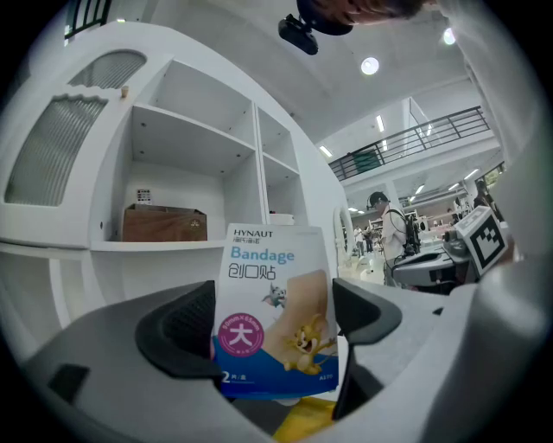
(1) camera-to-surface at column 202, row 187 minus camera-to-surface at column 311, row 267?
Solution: 15.4 in
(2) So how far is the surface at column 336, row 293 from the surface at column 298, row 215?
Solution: 22.0 in
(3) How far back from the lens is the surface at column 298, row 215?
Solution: 24.9 in
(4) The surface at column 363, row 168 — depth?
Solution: 148.9 in
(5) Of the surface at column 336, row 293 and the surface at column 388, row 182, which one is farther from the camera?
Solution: the surface at column 388, row 182
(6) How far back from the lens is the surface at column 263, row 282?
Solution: 3.6 in
